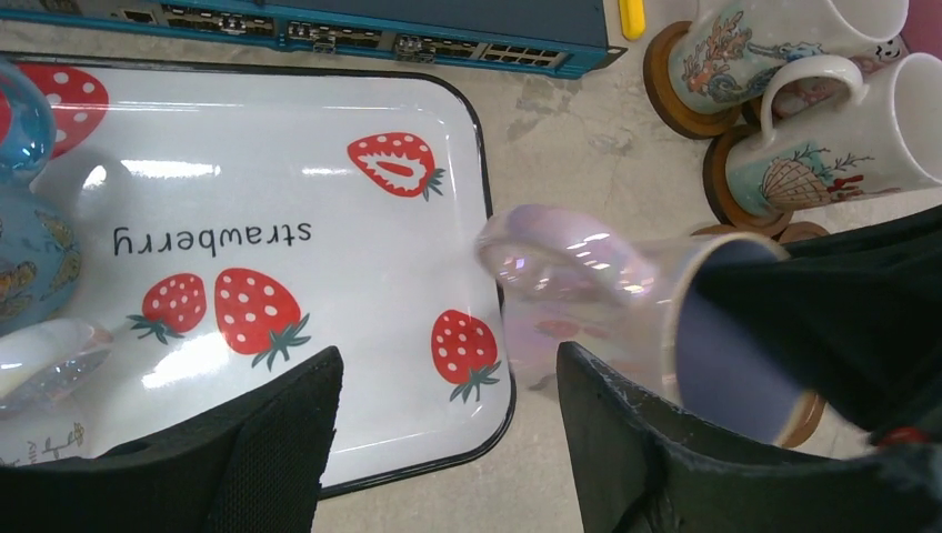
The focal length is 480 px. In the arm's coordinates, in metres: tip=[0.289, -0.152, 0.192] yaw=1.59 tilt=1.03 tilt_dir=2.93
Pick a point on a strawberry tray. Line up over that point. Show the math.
Strawberry tray: at (269, 197)
Spot straight below the gripper: (371, 348)
Offset right in the picture ≈ -0.067 m
Offset up in the picture ≈ 0.094 m
Picture right, in the arm's axes = (cos(yaw), sin(yaw)) = (cos(1.59), sin(1.59)) = (-0.019, 1.000)
Picture up, in the arm's axes = (-sin(yaw), cos(yaw)) = (-1.000, -0.019)
Move = offset right × picture right + offset up × picture up = -0.067 × (-0.019, 1.000) + 0.094 × (-1.000, -0.019) = (-0.093, -0.069) m
Target = tip + move = (0.289, -0.152) + (-0.093, -0.069) = (0.196, -0.221) m
Length of the move = √((-0.093)² + (-0.069)²) = 0.116 m
Lined up already (within 0.02 m)? 0.116 ≥ 0.02, so no
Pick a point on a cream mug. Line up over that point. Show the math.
Cream mug: at (852, 150)
Spot straight below the gripper: (371, 348)
Offset right in the picture ≈ 0.308 m
Offset up in the picture ≈ 0.136 m
Picture right, in the arm's axes = (cos(yaw), sin(yaw)) = (cos(1.59), sin(1.59)) = (-0.019, 1.000)
Picture up, in the arm's axes = (-sin(yaw), cos(yaw)) = (-1.000, -0.019)
Move = offset right × picture right + offset up × picture up = 0.308 × (-0.019, 1.000) + 0.136 × (-1.000, -0.019) = (-0.142, 0.305) m
Target = tip + move = (0.289, -0.152) + (-0.142, 0.305) = (0.147, 0.153) m
Length of the move = √((-0.142)² + 0.305²) = 0.336 m
Lined up already (within 0.02 m)? 0.336 ≥ 0.02, so no
